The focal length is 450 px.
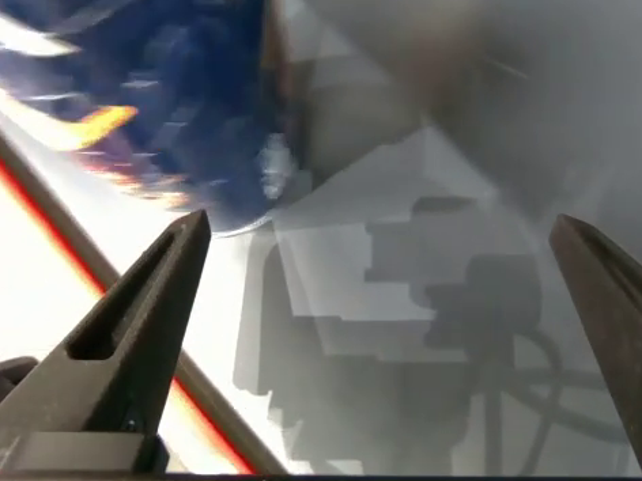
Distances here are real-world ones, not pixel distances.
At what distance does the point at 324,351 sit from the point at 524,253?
0.099 meters

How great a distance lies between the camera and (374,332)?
0.592 ft

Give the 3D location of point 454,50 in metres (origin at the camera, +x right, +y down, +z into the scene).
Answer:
(0.068, -0.097, 0.220)

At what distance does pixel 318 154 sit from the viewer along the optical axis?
0.201 metres

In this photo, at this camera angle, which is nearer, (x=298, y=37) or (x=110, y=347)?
(x=110, y=347)

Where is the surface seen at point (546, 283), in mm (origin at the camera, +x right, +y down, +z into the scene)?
(100, 19, 190)

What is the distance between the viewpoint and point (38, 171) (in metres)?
0.189

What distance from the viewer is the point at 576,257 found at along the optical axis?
10.3 cm

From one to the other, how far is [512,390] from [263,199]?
0.126 meters

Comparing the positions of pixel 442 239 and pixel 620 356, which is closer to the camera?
pixel 620 356

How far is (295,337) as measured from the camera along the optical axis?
0.178 metres

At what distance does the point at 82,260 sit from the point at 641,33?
0.299 metres

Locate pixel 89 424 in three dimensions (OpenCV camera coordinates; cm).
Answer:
(-3.3, 2.6, 6.6)

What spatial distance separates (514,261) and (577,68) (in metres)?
0.116

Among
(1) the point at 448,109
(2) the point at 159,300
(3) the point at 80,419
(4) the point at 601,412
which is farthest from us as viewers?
(1) the point at 448,109

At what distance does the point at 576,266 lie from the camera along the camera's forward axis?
0.338 feet

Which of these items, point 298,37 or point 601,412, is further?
point 298,37

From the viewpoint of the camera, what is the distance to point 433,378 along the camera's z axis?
177 millimetres

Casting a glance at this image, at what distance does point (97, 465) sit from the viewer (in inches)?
2.30

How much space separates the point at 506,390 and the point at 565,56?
175 millimetres

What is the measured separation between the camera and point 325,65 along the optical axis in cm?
21.1

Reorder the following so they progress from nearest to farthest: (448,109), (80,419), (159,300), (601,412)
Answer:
1. (80,419)
2. (159,300)
3. (601,412)
4. (448,109)

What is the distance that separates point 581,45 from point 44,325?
0.287 metres
